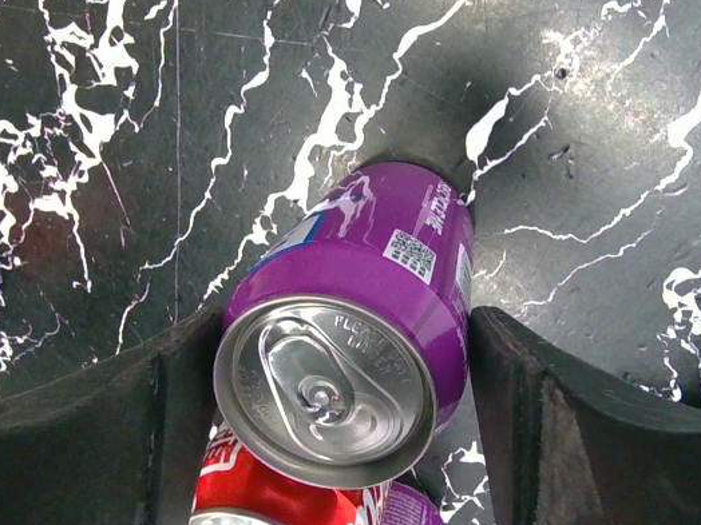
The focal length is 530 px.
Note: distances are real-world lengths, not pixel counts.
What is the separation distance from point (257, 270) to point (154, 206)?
5.65 inches

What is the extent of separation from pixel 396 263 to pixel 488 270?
105 millimetres

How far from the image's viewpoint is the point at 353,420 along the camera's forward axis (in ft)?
0.421

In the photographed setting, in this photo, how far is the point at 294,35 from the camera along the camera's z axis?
206 millimetres

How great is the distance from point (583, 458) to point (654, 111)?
15.9cm

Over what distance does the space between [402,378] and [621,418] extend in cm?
5.9

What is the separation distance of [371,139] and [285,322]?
115 millimetres

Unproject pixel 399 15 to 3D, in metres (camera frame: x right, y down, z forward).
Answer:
(0.018, -0.092, 0.193)

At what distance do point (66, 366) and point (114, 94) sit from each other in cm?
16.4

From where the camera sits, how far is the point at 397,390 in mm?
123

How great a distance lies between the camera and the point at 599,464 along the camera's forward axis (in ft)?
0.214

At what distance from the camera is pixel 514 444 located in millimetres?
100

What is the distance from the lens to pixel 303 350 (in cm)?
12.3

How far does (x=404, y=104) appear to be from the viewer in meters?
0.205

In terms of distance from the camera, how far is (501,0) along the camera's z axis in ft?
0.599

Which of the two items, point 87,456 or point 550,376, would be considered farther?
point 550,376

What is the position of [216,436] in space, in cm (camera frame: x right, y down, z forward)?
(-4.5, 5.9, 18.0)

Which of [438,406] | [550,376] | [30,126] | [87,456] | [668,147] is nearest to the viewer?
[87,456]

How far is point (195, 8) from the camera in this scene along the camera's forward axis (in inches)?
8.34

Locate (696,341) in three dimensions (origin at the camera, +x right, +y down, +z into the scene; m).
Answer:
(0.143, 0.033, 0.209)

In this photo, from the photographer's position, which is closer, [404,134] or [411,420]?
[411,420]

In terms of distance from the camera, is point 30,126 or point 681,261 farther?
point 30,126

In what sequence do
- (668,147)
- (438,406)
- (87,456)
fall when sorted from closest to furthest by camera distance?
(87,456) → (438,406) → (668,147)
